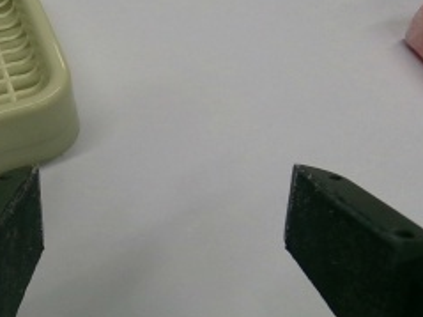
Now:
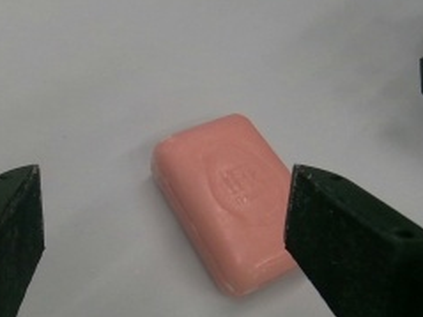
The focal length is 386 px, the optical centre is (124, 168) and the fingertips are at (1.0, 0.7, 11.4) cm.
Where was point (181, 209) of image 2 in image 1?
out of view
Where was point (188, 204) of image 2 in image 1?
out of view
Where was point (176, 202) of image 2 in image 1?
out of view
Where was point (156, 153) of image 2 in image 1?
out of view
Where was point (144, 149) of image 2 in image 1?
[393, 22]
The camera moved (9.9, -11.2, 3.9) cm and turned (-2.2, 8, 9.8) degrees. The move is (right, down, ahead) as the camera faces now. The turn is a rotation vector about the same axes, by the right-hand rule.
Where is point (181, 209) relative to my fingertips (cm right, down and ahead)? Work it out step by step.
Match in image 1: out of view, so can't triangulate
Depth ≈ 17.3 cm
Right of the camera = (x − centre x) × depth ÷ focal length = (181 − 124) × 17.3 ÷ 386 = 2.6 cm
Down from the camera = (y − centre y) × depth ÷ focal length = (209 − 168) × 17.3 ÷ 386 = 1.8 cm
From the fingertips = (right, down, depth) − fingertips = (2.6, 1.8, 17.3) − (1.0, 0.7, 11.4) = (1.6, 1.1, 5.9) cm
Would closing now pinch that exact spot? no
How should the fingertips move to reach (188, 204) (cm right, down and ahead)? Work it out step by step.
Match in image 1: out of view, so can't triangulate
Depth ≈ 16.8 cm
Right of the camera = (x − centre x) × depth ÷ focal length = (188 − 124) × 16.8 ÷ 386 = 2.8 cm
Down from the camera = (y − centre y) × depth ÷ focal length = (204 − 168) × 16.8 ÷ 386 = 1.6 cm
From the fingertips = (right, down, depth) − fingertips = (2.8, 1.6, 16.8) − (1.0, 0.7, 11.4) = (1.8, 0.9, 5.4) cm
Would closing now pinch that exact spot? no
